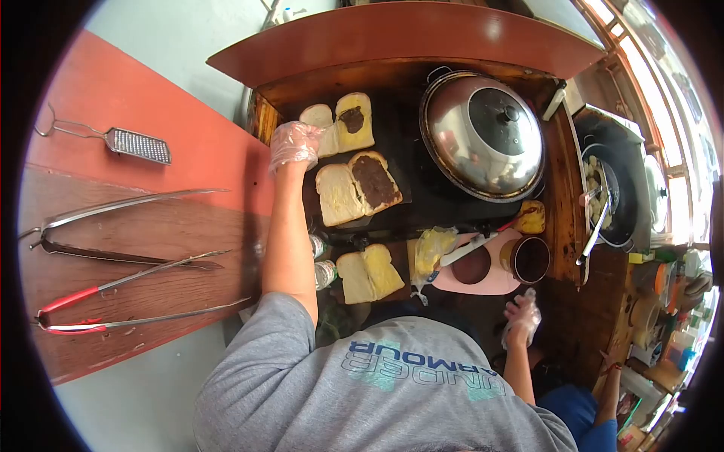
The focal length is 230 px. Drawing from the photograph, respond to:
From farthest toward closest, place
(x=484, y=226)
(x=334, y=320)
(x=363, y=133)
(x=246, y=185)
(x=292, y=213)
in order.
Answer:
(x=334, y=320)
(x=484, y=226)
(x=363, y=133)
(x=246, y=185)
(x=292, y=213)

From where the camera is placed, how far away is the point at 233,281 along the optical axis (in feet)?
1.302

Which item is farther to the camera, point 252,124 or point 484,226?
point 484,226

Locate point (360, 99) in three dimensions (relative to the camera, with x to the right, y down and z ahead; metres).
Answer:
(-0.034, -0.335, 0.512)

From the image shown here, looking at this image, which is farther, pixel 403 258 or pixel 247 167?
pixel 403 258

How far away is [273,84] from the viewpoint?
46.5cm

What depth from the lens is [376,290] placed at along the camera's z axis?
66.9 centimetres

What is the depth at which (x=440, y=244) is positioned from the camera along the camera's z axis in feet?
1.865

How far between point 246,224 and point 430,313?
3.587ft

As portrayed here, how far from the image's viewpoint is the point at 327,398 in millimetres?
194

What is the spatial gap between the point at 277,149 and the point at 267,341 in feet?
1.093

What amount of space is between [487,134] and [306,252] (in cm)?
40.6

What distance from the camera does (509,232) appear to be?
25.31 inches

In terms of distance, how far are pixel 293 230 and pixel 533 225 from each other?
65.9cm

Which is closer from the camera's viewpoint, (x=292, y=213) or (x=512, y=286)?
(x=292, y=213)

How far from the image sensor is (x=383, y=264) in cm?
66.1

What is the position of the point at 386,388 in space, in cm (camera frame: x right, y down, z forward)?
(1.4, 17.5, 21.9)

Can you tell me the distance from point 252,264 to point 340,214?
9.24 inches

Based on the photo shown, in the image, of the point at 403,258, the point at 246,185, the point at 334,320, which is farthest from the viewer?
the point at 334,320

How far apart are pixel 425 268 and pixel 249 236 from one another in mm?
461

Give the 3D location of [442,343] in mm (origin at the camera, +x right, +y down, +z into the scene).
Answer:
(121, 196, 366)

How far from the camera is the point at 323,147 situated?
21.48 inches

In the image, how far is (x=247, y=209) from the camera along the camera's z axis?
45.8 cm
